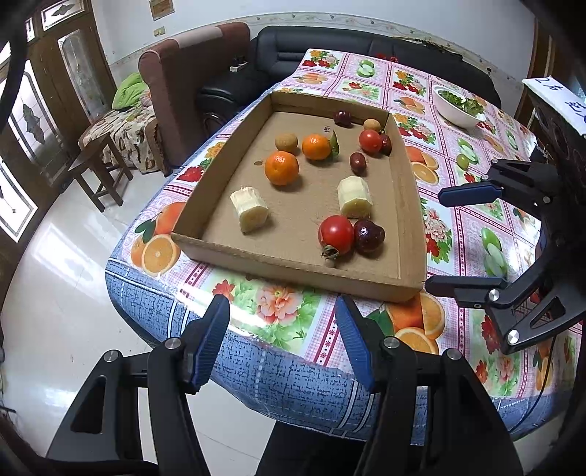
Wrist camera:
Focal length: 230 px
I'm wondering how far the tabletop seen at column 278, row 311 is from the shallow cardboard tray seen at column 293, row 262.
The straight-line distance between the shallow cardboard tray seen at column 293, row 262 and the tabletop seen at column 278, row 311 is 4.4cm.
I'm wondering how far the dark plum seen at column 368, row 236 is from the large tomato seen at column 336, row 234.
The straight-line distance between the large tomato seen at column 336, row 234 and the dark plum seen at column 368, row 236 is 3.1cm.
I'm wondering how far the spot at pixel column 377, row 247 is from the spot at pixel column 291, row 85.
The straight-line distance between the spot at pixel column 291, row 85 and the spot at pixel column 377, row 247 is 42.5cm.
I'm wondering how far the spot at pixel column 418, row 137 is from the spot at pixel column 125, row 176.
The straight-line distance between the spot at pixel column 125, row 176 and the spot at pixel column 418, row 137 is 206.3cm.
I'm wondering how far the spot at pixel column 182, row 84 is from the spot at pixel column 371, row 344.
The straight-line distance between the spot at pixel column 371, row 344 and the spot at pixel column 182, row 84 is 146.0cm.
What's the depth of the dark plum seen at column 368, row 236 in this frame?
The estimated depth of the dark plum seen at column 368, row 236 from the camera is 18.0cm.
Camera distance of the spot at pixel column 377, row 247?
The distance between the camera and the spot at pixel column 377, row 247 comes out to 18.2cm.
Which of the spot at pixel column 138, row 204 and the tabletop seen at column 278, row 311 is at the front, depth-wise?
In the comparison between the spot at pixel column 138, row 204 and the tabletop seen at column 278, row 311, the closer to the camera is the tabletop seen at column 278, row 311.
